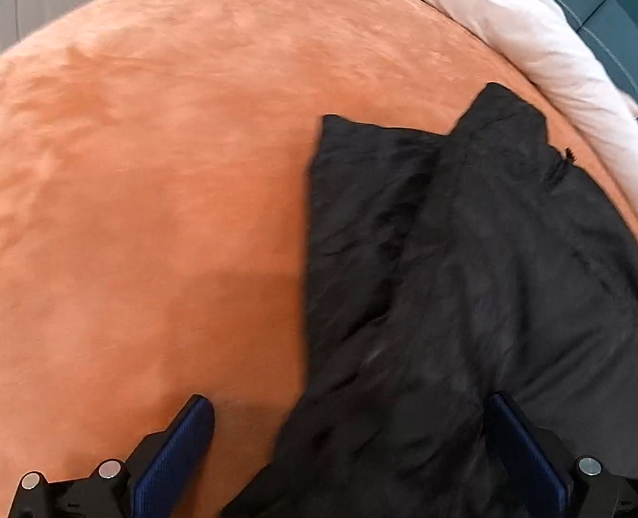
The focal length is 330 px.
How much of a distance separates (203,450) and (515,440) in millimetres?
105

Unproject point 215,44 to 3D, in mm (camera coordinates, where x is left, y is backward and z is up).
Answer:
(85, -215, 174)

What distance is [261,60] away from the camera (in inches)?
8.74

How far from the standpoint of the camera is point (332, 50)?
26.9 centimetres

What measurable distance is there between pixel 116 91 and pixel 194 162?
0.088 meters

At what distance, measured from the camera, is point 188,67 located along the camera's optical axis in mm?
192

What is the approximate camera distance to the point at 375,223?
0.153 m

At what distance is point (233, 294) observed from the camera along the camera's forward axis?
5.36 inches

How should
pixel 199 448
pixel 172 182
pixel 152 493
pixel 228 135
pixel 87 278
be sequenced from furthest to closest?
1. pixel 228 135
2. pixel 172 182
3. pixel 87 278
4. pixel 199 448
5. pixel 152 493

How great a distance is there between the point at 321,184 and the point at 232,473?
139mm

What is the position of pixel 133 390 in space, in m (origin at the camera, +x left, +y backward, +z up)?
(0.071, -0.103, -0.046)

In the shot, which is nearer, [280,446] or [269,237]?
[280,446]

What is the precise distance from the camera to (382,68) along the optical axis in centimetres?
28.6

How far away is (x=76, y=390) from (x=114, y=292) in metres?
0.043

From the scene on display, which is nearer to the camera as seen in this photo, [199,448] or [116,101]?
[199,448]

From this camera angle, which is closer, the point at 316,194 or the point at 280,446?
the point at 280,446

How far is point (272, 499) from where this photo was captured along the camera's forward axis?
0.092 m

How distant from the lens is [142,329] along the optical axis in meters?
0.115

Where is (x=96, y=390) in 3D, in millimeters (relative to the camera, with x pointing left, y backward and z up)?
(86, -97, -45)

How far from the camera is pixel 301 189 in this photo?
0.175 meters

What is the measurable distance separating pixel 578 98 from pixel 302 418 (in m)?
0.911

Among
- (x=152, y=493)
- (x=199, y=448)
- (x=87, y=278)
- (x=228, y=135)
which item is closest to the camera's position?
(x=152, y=493)

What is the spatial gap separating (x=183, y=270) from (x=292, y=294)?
0.162 ft
